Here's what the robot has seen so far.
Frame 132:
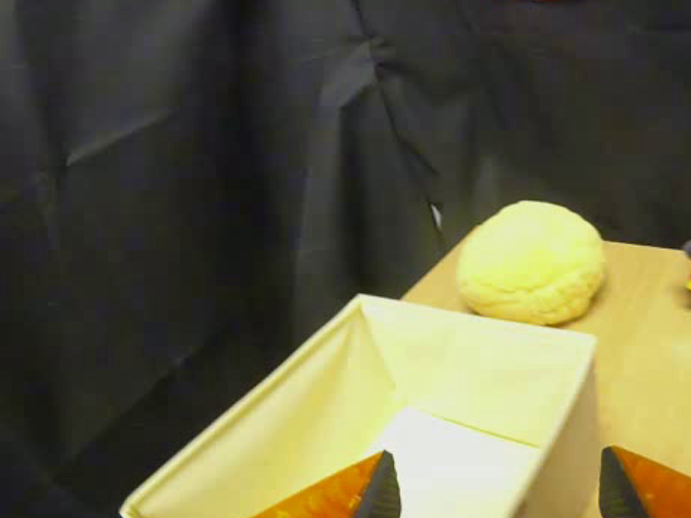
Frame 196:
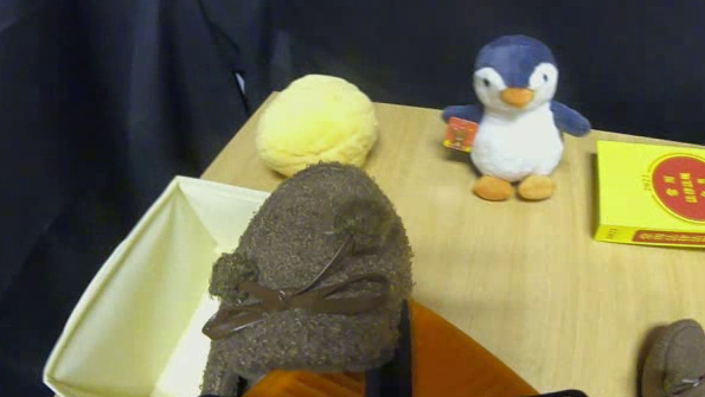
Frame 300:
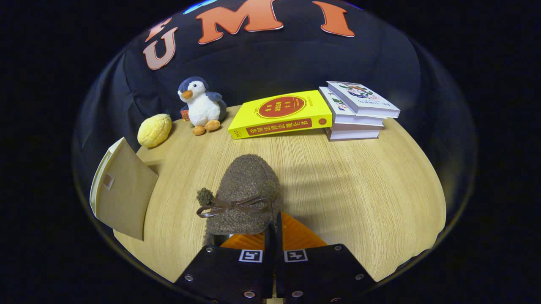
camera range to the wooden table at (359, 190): 0.218 m.
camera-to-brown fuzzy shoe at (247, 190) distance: 0.136 m.
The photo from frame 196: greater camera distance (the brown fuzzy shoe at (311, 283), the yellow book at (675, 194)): The yellow book.
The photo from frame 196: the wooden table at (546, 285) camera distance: 0.389 m.
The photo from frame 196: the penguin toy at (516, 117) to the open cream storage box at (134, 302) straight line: 0.461 m.
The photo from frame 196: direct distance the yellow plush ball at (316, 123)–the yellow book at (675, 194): 0.473 m.
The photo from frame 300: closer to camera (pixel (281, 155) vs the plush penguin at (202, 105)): Pixel (281, 155).
